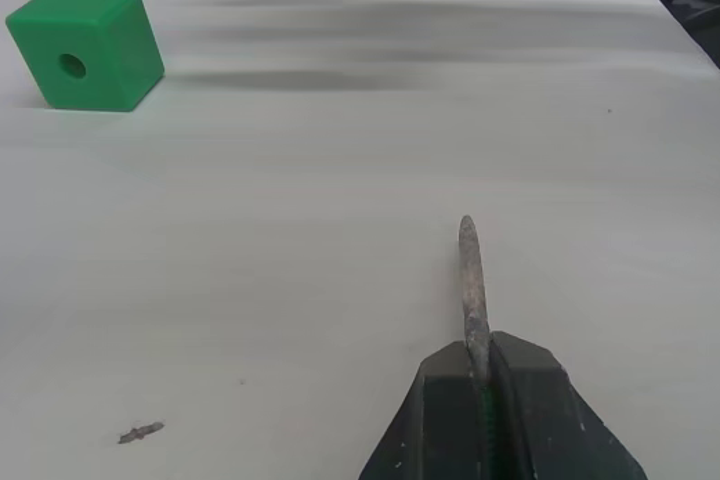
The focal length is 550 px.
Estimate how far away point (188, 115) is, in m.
0.177
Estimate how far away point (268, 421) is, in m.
0.098
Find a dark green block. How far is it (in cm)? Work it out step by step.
Position in the image: (86, 40)
Opposite edges: (35, 77), (146, 18)
Size in the image = sqrt((146 - 35)^2 + (77 - 18)^2) = 126 px
Physical size: about 3.9 cm
Distance = focal length * physical size / size in the image = 550 * 3.9 / 126 = 17.0 cm
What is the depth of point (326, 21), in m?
0.236
